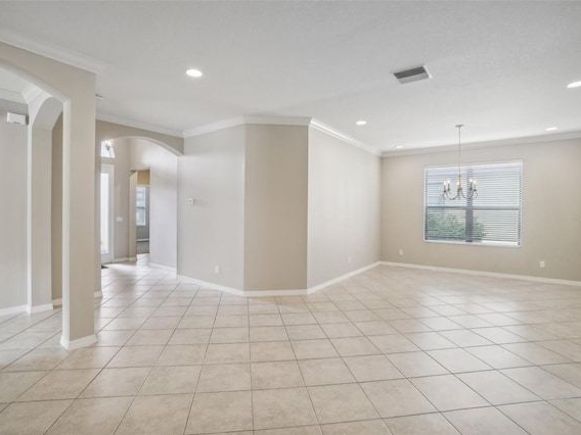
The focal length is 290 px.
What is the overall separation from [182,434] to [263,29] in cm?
294

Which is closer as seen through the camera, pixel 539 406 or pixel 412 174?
pixel 539 406

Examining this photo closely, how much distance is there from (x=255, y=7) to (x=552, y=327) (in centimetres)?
470

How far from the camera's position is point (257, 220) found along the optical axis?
4595mm

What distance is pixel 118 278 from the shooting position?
5731 millimetres

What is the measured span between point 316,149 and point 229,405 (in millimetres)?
3927

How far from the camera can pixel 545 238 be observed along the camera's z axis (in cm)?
576

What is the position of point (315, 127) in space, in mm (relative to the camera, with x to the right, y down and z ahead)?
(419, -1533, 4854)

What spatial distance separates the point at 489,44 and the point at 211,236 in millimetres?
4369

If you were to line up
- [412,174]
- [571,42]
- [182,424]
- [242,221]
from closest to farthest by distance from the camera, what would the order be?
[182,424] → [571,42] → [242,221] → [412,174]

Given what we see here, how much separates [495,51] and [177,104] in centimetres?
371

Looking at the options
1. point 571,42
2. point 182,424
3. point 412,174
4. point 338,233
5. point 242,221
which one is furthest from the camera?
point 412,174

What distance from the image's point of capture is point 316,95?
3671 mm

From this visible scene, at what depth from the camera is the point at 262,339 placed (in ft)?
10.2

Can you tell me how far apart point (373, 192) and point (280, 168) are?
325cm

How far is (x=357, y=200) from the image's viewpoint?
6.26 m

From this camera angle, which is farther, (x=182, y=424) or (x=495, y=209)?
(x=495, y=209)

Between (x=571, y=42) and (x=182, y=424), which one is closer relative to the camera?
(x=182, y=424)

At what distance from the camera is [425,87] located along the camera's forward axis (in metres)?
3.41

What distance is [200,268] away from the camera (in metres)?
5.16

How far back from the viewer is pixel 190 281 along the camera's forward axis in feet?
17.5

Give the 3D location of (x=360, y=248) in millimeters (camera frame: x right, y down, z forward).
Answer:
(1552, 692, 6416)

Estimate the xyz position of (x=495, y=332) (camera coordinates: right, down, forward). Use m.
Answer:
(2.38, 1.34, 3.40)
